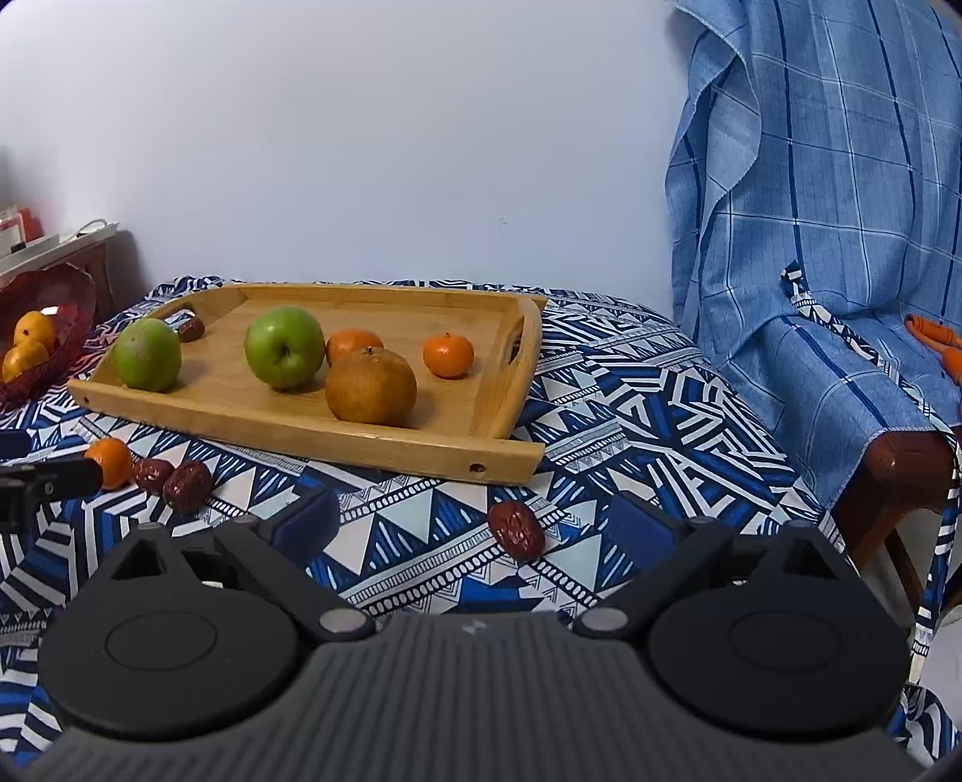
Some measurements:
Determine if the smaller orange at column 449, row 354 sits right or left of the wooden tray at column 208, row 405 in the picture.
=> Right.
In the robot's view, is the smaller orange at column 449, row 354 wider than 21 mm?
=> Yep.
